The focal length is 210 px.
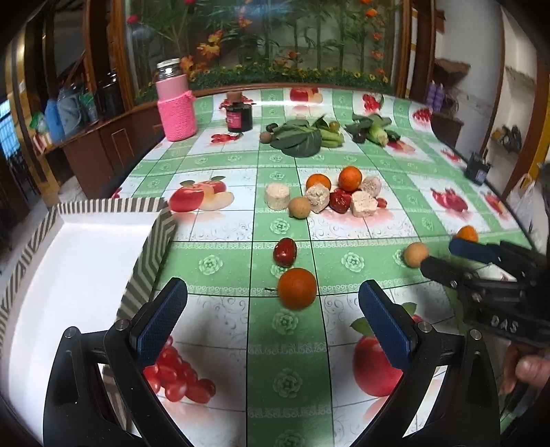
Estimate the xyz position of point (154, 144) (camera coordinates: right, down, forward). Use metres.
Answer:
(-0.268, -0.181, 0.404)

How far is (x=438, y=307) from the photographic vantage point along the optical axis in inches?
5.68

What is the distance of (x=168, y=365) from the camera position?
12.1 centimetres

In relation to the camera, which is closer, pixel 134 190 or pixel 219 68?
pixel 134 190

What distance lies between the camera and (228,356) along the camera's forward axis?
0.13 metres

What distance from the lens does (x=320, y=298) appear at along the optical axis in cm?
16.5

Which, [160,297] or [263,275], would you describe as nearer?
[160,297]

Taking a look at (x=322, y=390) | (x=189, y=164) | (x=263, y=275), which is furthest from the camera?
(x=189, y=164)

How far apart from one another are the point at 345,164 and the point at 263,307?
259 mm

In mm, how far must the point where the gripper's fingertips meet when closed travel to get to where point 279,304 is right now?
44

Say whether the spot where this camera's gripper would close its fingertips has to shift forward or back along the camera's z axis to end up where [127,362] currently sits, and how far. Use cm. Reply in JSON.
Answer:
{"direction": "back", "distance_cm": 8.4}

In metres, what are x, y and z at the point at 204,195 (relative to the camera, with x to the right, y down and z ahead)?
(-0.090, -0.038, 0.266)

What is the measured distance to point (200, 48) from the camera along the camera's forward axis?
83.0 cm

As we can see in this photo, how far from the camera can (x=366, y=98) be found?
0.48 metres

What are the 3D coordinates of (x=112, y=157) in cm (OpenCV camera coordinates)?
(-105.2, -44.0, 104.7)

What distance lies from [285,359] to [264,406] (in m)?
0.04

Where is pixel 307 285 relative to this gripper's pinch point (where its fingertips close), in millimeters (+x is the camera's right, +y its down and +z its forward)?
(25, 9, 17)

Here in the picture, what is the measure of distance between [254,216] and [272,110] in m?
0.40

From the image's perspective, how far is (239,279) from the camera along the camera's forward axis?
180 millimetres

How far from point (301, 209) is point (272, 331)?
0.13 metres

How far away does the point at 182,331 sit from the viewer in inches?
5.61

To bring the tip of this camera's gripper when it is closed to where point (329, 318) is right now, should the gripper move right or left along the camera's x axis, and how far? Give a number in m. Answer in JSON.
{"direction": "right", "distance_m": 0.045}

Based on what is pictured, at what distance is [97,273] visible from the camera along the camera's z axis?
6.44 inches

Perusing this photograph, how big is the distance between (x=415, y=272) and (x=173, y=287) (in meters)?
0.21

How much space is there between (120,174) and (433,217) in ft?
1.71

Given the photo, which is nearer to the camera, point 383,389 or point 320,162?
point 383,389

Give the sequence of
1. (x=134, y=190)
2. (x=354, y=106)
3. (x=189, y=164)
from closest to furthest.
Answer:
(x=134, y=190) → (x=189, y=164) → (x=354, y=106)
